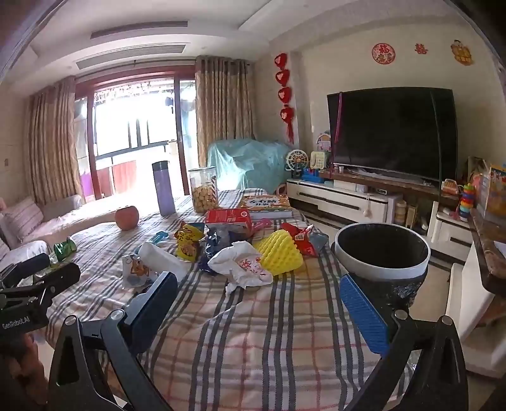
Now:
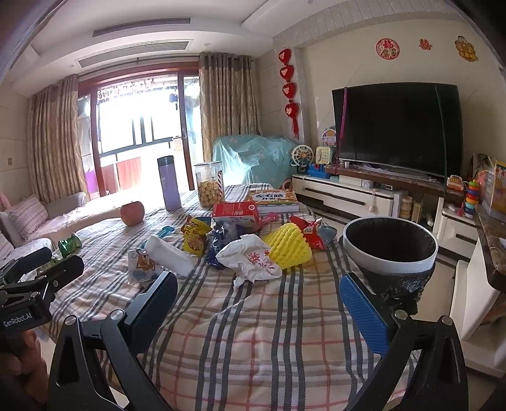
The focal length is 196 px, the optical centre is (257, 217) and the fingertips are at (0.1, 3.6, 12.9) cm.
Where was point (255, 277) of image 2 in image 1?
[246, 283]
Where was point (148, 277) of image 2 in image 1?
[143, 282]
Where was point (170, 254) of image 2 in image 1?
[164, 260]
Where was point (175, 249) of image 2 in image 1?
[169, 255]
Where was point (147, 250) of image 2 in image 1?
[141, 256]
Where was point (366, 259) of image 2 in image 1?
[358, 266]
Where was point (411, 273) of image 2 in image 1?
[403, 279]
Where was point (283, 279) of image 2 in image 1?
[275, 285]
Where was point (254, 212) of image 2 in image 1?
[247, 218]
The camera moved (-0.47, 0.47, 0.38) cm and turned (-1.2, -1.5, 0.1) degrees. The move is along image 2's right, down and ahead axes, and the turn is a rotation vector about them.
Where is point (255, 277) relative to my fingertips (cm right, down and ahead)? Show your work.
In image 1: (246, 283)
Lens distortion: small
Corrected for the turn = (246, 283) rotated by (1.2, 1.5, -0.1) degrees = (251, 278)
Shift in x = 251 - 255 = -4 px, too small to triangulate
Estimated depth ~ 24.1 cm
Right of the camera ~ -0.3 cm
Down from the camera ~ 7.6 cm
Offset = (right, down, depth) - fingertips = (-0.3, 7.6, 24.1) - (0.1, 3.6, 12.9) = (-0.4, 4.0, 11.2) cm
Would closing now pinch that exact spot? no
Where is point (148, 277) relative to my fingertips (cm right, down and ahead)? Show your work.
In image 1: (143, 282)
Lens distortion: too large to triangulate
Estimated depth ~ 26.9 cm
Right of the camera ~ -17.5 cm
Down from the camera ~ 9.6 cm
Offset = (right, down, depth) - fingertips = (-17.5, 9.6, 26.9) - (0.1, 3.6, 12.9) = (-17.6, 6.0, 14.0) cm
Would closing now pinch that exact spot? no
